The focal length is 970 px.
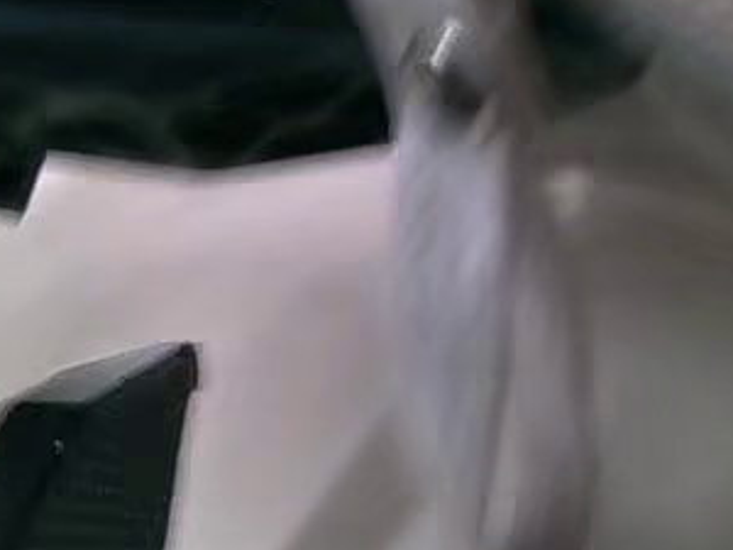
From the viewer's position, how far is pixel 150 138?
103mm

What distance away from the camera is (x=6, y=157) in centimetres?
12.0

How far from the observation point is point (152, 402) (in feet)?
0.29

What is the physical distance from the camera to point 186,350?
0.322 ft

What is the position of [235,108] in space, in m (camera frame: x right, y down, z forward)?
(-0.012, -0.016, 0.094)

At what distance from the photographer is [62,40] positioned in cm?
9.0

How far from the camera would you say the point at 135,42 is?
0.286 feet

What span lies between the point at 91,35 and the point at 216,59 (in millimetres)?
12

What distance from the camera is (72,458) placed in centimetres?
7.2

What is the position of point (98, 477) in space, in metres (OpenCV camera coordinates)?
(-0.020, 0.016, 0.075)

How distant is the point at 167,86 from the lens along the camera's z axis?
0.09 meters

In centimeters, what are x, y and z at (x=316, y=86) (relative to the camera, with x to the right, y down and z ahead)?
(-0.4, -1.7, 9.1)

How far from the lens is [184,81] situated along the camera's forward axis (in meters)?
0.09
